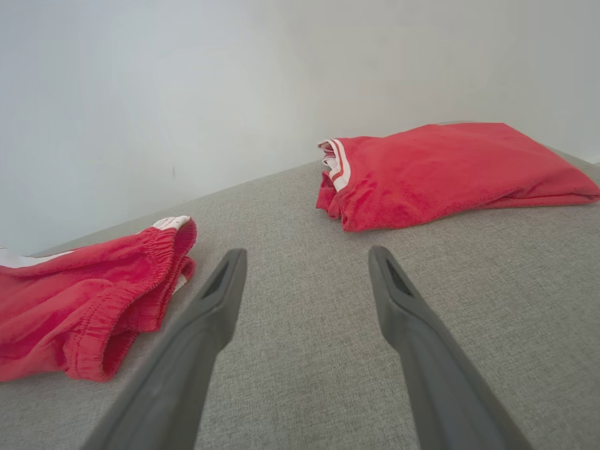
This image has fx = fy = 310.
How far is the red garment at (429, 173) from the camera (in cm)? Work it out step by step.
Actual size ~ 20.7 cm
Edges: (320, 188), (560, 157)
Apparent size = sqrt((560 - 320)**2 + (188 - 157)**2) = 242 px
Depth = focal length * actual size / apparent size = 310 * 20.7 / 242 = 26.5 cm
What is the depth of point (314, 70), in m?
0.501
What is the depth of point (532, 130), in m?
0.633
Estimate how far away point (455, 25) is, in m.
0.505
